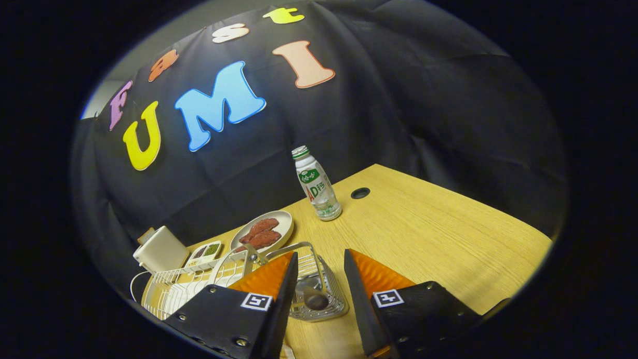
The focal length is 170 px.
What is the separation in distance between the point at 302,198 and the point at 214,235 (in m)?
0.442

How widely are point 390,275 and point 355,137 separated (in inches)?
23.99

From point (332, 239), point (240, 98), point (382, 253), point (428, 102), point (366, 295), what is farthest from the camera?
point (240, 98)

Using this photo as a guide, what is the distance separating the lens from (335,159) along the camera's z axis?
25.05 inches

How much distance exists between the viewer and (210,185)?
22.38 inches

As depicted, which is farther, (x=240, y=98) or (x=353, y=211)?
(x=240, y=98)

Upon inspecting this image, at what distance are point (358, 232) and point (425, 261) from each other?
0.515 ft

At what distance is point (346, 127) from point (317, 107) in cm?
14.1

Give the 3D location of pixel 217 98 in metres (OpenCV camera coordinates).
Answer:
(-0.385, -0.360, 0.496)

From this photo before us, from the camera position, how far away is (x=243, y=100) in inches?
20.47

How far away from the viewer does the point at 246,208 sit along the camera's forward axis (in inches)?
24.24

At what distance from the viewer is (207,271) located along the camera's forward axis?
331 millimetres

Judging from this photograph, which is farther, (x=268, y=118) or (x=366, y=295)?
(x=268, y=118)

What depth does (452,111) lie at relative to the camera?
389 millimetres

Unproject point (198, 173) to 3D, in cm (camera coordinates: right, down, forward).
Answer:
(-47.3, -3.1, 54.8)

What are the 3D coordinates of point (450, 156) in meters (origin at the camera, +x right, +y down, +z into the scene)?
(0.495, -0.107, 0.497)

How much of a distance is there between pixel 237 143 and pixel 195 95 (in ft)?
1.097

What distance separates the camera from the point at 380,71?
21.61 inches

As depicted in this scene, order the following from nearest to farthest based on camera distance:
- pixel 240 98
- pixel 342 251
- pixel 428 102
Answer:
pixel 342 251
pixel 428 102
pixel 240 98

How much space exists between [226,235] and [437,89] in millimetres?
991

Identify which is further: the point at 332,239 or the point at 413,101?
the point at 413,101

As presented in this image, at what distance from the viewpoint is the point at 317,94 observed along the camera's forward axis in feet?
1.848

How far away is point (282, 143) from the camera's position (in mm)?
587
